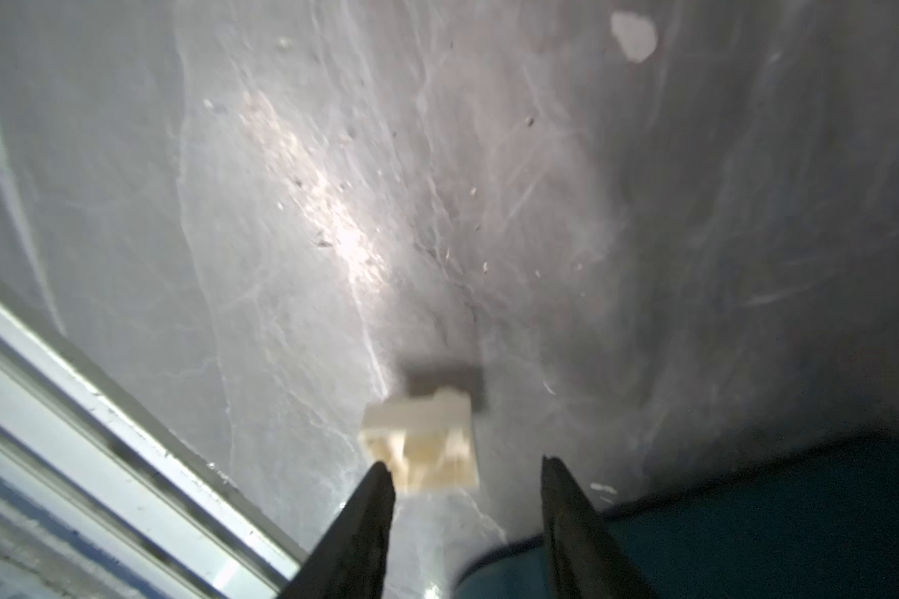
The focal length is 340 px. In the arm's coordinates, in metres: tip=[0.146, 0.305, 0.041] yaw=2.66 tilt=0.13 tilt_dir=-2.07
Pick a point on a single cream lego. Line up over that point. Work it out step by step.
Single cream lego: pixel (421, 442)
Spot straight below the gripper: (458, 433)
Error right in the picture ~ -0.012 m
Error up in the picture ~ -0.004 m
Picture right, in the arm's axes = (cos(yaw), sin(yaw)) = (cos(2.66), sin(2.66)) = (-0.886, 0.463)
Picture up, in the arm's axes = (-sin(yaw), cos(yaw)) = (-0.463, -0.886)
Move = error right * picture right + error up * picture up = -0.012 * (-0.886, 0.463) + (-0.004) * (-0.463, -0.886) = (0.012, -0.002) m
New position = tip + move = (0.146, 0.305) + (0.012, -0.002) = (0.158, 0.303) m
Length of the move = sqrt(0.012**2 + (-0.002)**2) = 0.012 m
Lined up before the move (within 0.02 m)? 0.012 < 0.02, so yes
